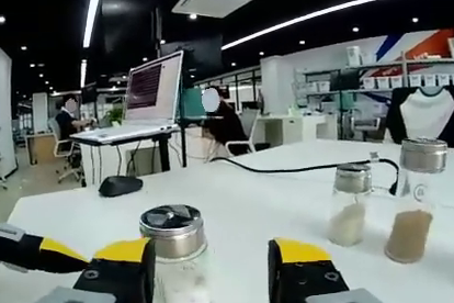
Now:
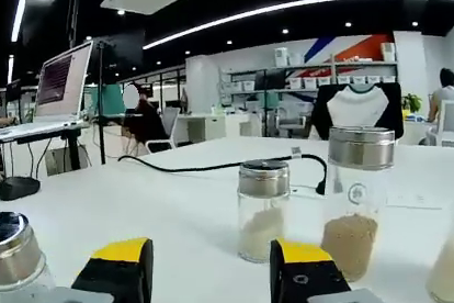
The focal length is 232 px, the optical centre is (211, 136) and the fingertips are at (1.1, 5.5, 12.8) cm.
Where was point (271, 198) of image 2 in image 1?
[357, 194]
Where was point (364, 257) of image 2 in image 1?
[422, 245]
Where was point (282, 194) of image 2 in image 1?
[365, 191]
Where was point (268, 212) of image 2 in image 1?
[354, 206]
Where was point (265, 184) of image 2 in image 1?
[353, 183]
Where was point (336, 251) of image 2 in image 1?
[399, 240]
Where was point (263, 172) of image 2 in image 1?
[351, 174]
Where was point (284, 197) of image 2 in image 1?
[366, 194]
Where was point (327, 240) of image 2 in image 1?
[395, 231]
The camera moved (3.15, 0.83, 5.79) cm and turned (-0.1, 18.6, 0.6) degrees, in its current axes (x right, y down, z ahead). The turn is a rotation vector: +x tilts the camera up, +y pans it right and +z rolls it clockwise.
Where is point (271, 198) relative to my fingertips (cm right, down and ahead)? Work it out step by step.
Match in image 1: (357, 194)
Lens distortion: too large to triangulate
Estimated depth: about 17.8 cm
Right of the camera: about 4.8 cm
Down from the camera: about 4.9 cm
Offset = (right, down, depth) - fingertips = (4.8, 4.9, 17.8) - (1.1, 5.5, 12.8) = (3.7, -0.6, 5.0) cm
Is that point where the fingertips would close? no
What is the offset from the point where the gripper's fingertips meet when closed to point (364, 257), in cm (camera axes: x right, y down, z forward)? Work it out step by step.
Match in image 1: (422, 245)
Lens distortion: too large to triangulate
Estimated depth: about 13.4 cm
Right of the camera: about 12.0 cm
Down from the camera: about 9.4 cm
Offset = (right, down, depth) - fingertips = (12.0, 9.4, 13.4) - (1.1, 5.5, 12.8) = (10.9, 3.9, 0.6) cm
Is that point where the fingertips would close? no
